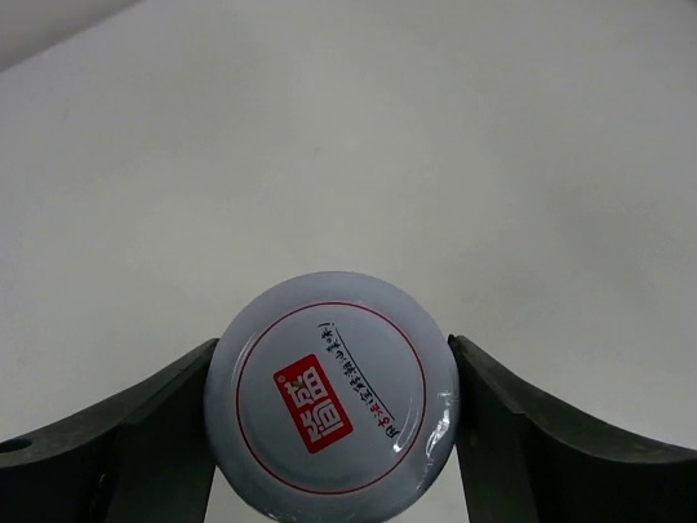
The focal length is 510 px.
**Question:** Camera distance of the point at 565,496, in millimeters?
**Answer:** I'd estimate 60 millimeters.

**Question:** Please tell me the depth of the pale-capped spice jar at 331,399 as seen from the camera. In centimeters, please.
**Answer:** 10.7 centimeters or so.

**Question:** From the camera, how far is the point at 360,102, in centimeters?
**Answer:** Its depth is about 37.3 centimeters.

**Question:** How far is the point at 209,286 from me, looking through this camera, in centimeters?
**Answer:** Depth: 32.6 centimeters.

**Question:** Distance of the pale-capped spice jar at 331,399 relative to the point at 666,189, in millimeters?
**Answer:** My estimate is 289 millimeters.

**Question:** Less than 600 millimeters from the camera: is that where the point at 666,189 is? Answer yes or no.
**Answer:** Yes.

